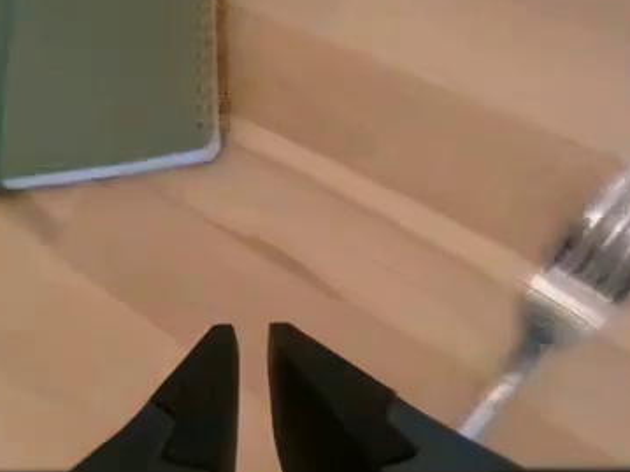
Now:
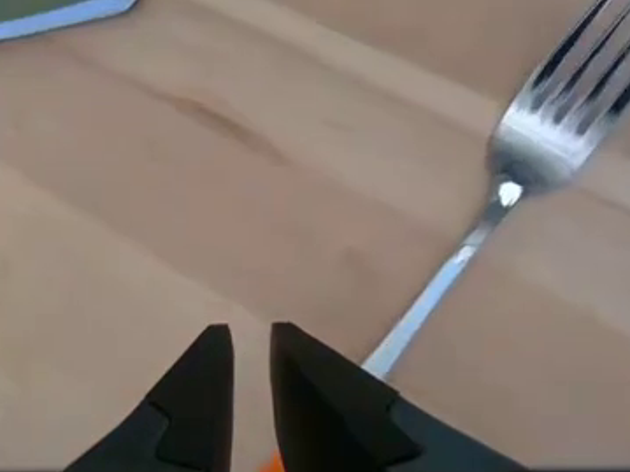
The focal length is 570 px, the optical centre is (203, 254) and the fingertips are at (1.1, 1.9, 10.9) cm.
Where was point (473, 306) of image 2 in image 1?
[507, 440]
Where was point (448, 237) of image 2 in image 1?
[483, 375]
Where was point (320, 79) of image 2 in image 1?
[373, 229]
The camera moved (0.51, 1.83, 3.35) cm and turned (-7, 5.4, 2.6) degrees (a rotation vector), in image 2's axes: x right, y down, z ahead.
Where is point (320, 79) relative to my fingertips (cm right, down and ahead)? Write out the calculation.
In image 1: (373, 229)
Lens distortion: small
Corrected for the turn = (373, 229) rotated by (7, -5.4, -2.6) degrees = (315, 153)
Parallax in y = 153 - 79 = 74 px
Pixels from centre = 153 - 254 = -101 px
Depth = (focal length * move down - pixels from centre * move ahead) / parallax = (570 * 1.83 - (-101) * 3.35) / 74 = (1043.1 - (-338.35)) / 74 = 1381.45 / 74 = 18.7 cm
Right of the camera = (x - centre x) * depth / focal length = (320 - 203) * 18.7 / 570 = 3.8 cm
Down from the camera = (y - centre y) * depth / focal length = (79 - 254) * 18.7 / 570 = -5.7 cm
From the fingertips = (right, down, depth) - fingertips = (3.8, -5.7, 18.7) - (1.1, 1.9, 10.9) = (2.7, -7.6, 7.8) cm
Between the fingers? no
